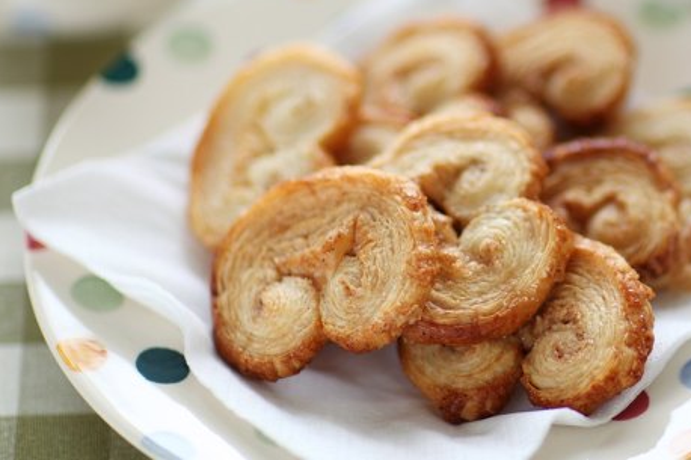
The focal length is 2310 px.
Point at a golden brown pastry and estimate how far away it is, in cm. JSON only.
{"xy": [323, 269], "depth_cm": 56.4}
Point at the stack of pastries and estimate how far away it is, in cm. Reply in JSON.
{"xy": [460, 208], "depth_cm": 57.8}
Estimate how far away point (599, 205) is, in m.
0.59
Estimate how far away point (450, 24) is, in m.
0.64
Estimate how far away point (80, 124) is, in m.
0.63
